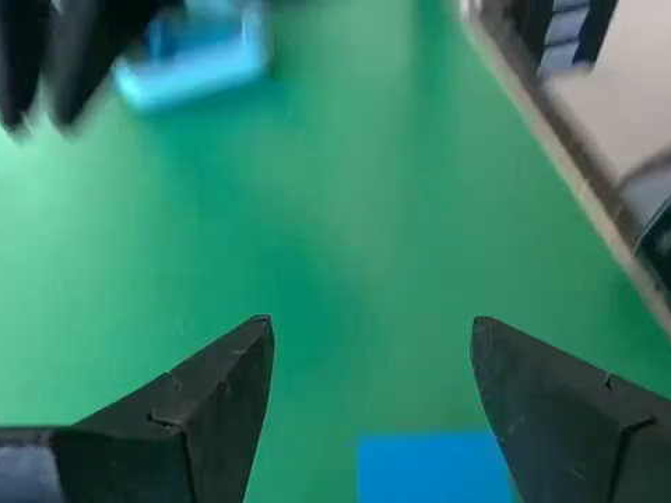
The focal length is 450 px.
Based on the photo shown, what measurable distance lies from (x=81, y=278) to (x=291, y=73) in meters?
0.241

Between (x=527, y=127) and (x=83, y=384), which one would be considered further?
(x=527, y=127)

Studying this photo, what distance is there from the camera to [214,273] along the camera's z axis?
28.7 centimetres

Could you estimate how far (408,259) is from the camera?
27.0 cm

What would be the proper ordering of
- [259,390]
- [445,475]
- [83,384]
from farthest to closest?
[83,384], [445,475], [259,390]

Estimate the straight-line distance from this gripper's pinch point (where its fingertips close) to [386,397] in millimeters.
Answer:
129

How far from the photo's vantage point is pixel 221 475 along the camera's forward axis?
0.072 meters

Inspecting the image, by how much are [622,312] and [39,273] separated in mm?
363

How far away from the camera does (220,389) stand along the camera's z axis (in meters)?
0.070

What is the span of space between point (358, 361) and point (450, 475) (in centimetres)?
7.8

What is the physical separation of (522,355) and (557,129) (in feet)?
0.933

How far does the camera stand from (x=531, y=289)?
247 millimetres

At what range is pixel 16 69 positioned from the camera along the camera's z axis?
147 millimetres

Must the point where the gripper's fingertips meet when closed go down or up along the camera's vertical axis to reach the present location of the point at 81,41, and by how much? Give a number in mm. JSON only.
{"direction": "up", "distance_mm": 89}

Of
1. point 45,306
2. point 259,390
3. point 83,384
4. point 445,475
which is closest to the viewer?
point 259,390

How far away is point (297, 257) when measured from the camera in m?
0.284

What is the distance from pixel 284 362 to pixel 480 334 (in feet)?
0.528

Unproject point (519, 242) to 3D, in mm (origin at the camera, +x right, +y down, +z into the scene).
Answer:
(107, -5, 265)

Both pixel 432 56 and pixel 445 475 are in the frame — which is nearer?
pixel 445 475

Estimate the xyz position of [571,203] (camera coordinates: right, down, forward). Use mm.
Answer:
(143, -29, 275)

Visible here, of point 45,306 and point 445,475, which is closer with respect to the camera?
point 445,475

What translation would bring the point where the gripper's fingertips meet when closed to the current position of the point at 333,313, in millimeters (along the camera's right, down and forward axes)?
(-11, 15, 148)

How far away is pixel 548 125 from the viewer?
12.56 inches

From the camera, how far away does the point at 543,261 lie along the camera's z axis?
0.255 meters

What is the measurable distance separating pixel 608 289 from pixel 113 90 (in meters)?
0.439

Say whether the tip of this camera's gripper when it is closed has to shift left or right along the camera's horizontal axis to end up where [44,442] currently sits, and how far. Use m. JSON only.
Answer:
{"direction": "left", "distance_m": 0.032}

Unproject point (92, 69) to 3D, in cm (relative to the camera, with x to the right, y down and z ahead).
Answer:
(-8.5, -6.4, 15.7)
